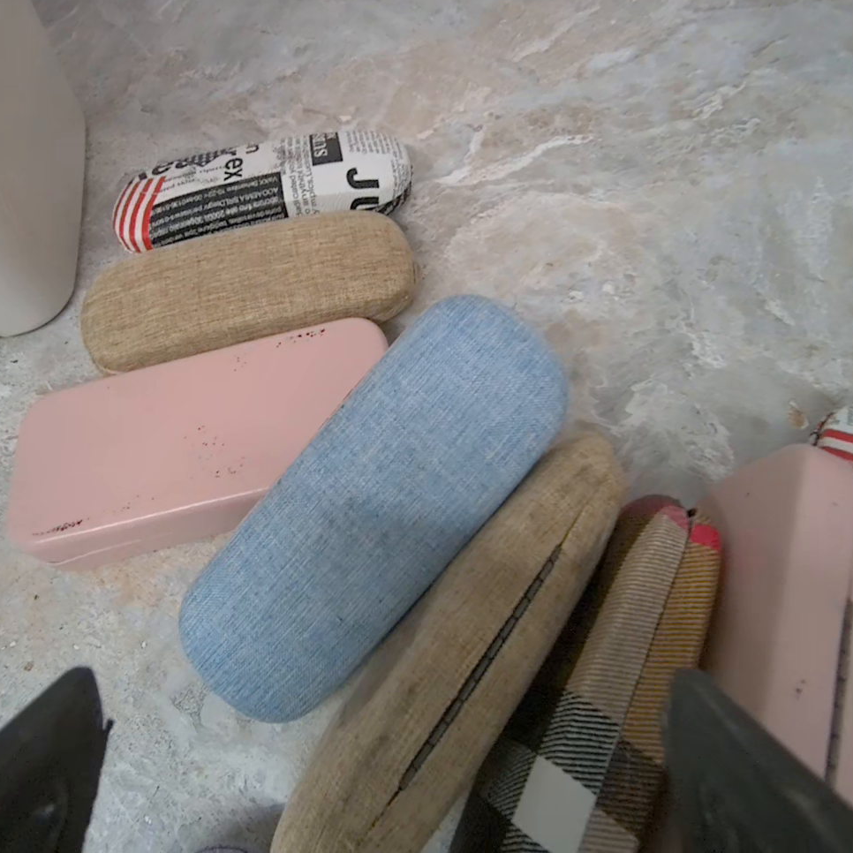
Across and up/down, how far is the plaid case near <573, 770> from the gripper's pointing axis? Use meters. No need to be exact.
0.05 right, then 0.07 down
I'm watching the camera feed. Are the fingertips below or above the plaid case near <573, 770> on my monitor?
above
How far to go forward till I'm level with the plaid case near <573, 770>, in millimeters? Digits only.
29
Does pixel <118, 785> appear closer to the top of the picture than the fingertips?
no
